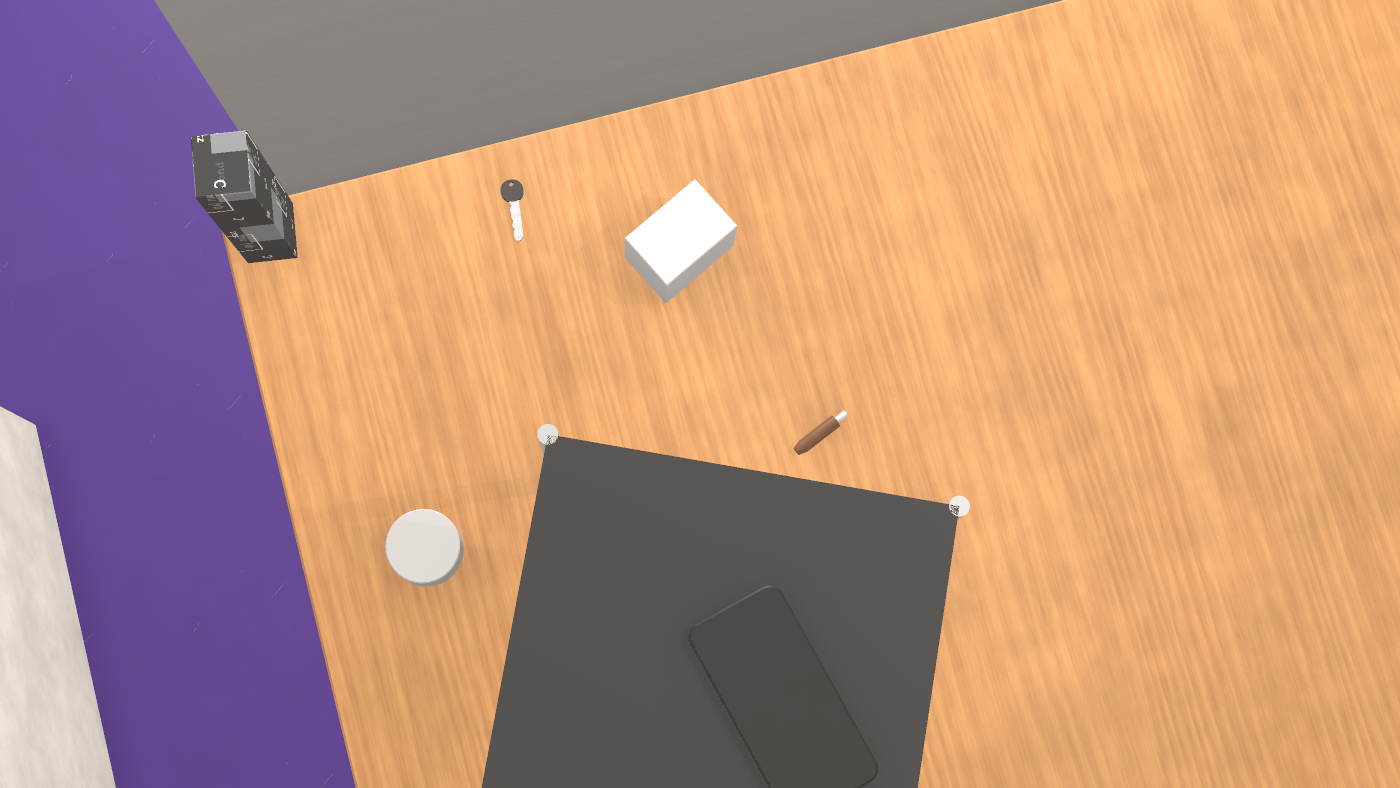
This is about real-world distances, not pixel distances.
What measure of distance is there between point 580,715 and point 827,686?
0.538ft

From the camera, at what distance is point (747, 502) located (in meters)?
1.32

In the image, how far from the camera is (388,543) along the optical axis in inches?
59.77

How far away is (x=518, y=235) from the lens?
1.59 m

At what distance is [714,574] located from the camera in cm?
131.0

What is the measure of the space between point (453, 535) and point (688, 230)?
30.0cm

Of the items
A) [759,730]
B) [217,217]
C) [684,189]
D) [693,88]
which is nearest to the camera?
[759,730]

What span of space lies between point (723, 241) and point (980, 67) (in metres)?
0.28

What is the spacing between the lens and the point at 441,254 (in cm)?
159.3

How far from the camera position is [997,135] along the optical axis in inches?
64.03

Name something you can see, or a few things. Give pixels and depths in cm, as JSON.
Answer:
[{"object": "phone", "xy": [781, 695], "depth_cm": 128.9}]

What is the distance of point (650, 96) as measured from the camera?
2225mm

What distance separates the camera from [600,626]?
1.30 meters

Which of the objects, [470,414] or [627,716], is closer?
[627,716]

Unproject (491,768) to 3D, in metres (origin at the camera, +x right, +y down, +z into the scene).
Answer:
(-0.137, 0.245, 1.283)

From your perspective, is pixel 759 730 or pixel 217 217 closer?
pixel 759 730

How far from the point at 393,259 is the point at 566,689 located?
0.46 m

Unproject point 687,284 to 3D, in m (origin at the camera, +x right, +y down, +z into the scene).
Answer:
(-0.010, -0.089, 1.592)
